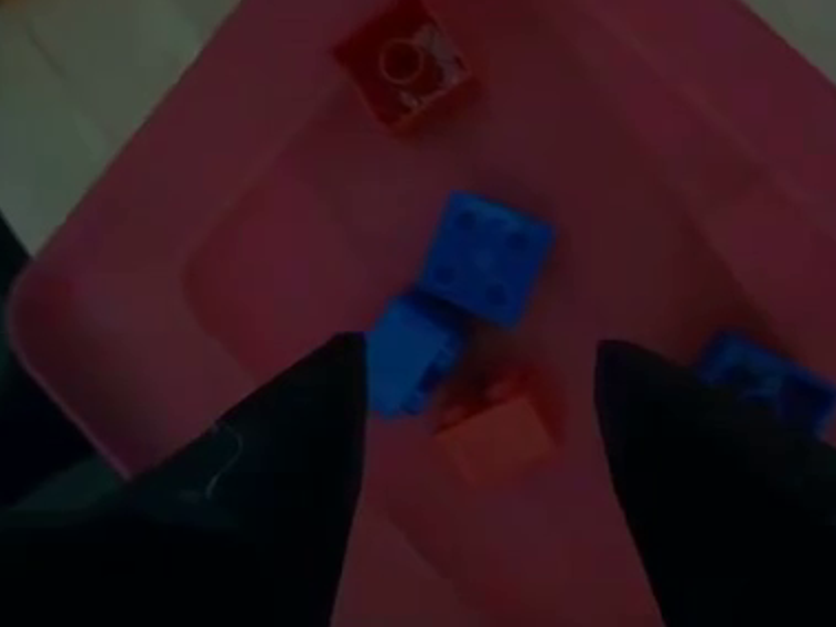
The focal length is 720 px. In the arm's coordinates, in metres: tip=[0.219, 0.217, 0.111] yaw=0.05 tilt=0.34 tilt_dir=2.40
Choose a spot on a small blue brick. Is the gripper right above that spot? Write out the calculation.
Small blue brick: pixel (418, 341)
Going straight down, the gripper lands at: (542, 259)
Offset right in the picture ≈ -0.034 m
Offset up in the picture ≈ -0.022 m
Picture right, in the arm's axes = (cos(yaw), sin(yaw)) = (cos(0.05), sin(0.05)) = (0.999, 0.050)
Picture up, in the arm's axes = (-sin(yaw), cos(yaw)) = (-0.050, 0.999)
Move = offset right × picture right + offset up × picture up = -0.034 × (0.999, 0.050) + (-0.022) × (-0.050, 0.999) = (-0.033, -0.024) m
Target = tip + move = (0.219, 0.217) + (-0.033, -0.024) = (0.186, 0.193) m
Distance to move = √((-0.033)² + (-0.024)²) = 0.041 m
Lined up (within 0.02 m)? 0.041 ≥ 0.02, so no
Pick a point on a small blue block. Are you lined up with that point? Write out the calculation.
Small blue block: pixel (490, 246)
Going straight down, the gripper lands at: (542, 259)
Offset right in the picture ≈ -0.015 m
Offset up in the picture ≈ 0.005 m
Picture right, in the arm's axes = (cos(yaw), sin(yaw)) = (cos(0.05), sin(0.05)) = (0.999, 0.050)
Picture up, in the arm's axes = (-sin(yaw), cos(yaw)) = (-0.050, 0.999)
Move = offset right × picture right + offset up × picture up = -0.015 × (0.999, 0.050) + 0.005 × (-0.050, 0.999) = (-0.015, 0.004) m
Target = tip + move = (0.219, 0.217) + (-0.015, 0.004) = (0.204, 0.221) m
Distance to move = √((-0.015)² + 0.004²) = 0.016 m
Lined up (within 0.02 m)? 0.016 < 0.02, so yes
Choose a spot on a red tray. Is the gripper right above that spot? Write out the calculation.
Red tray: pixel (651, 126)
Going straight down, the gripper lands at: (542, 259)
Offset right in the picture ≈ 0.030 m
Offset up in the picture ≈ 0.039 m
Picture right, in the arm's axes = (cos(yaw), sin(yaw)) = (cos(0.05), sin(0.05)) = (0.999, 0.050)
Picture up, in the arm's axes = (-sin(yaw), cos(yaw)) = (-0.050, 0.999)
Move = offset right × picture right + offset up × picture up = 0.030 × (0.999, 0.050) + 0.039 × (-0.050, 0.999) = (0.028, 0.040) m
Target = tip + move = (0.219, 0.217) + (0.028, 0.040) = (0.247, 0.257) m
Distance to move = √(0.028² + 0.040²) = 0.049 m
Lined up (within 0.02 m)? 0.049 ≥ 0.02, so no
